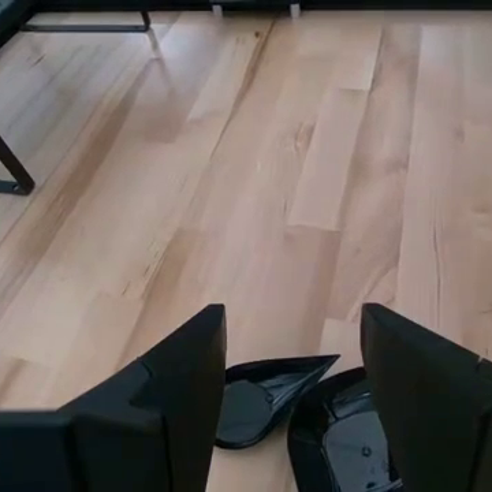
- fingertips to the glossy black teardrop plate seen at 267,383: 0.191m
